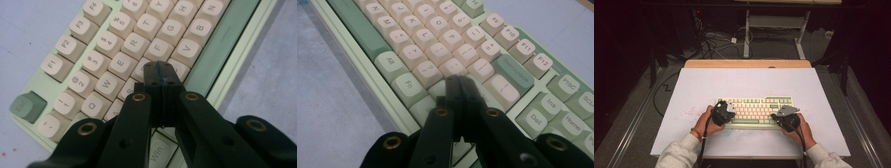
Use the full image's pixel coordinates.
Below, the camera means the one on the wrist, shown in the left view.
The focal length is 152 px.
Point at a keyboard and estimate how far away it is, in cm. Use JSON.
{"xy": [147, 42], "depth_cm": 11.7}
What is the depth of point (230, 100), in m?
0.123
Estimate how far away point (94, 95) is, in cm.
11.2
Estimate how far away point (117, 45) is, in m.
0.118
